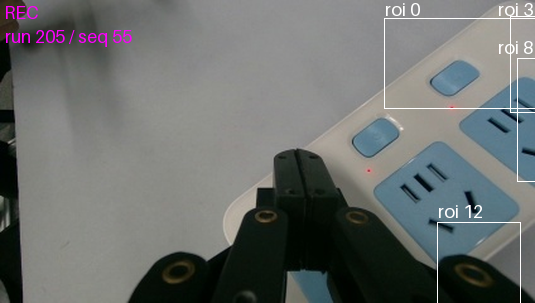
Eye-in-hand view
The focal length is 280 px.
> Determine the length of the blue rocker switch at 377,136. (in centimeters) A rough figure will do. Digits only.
2
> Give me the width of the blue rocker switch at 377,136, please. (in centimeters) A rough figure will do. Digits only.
1
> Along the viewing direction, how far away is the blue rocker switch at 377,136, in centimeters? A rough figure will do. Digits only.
11
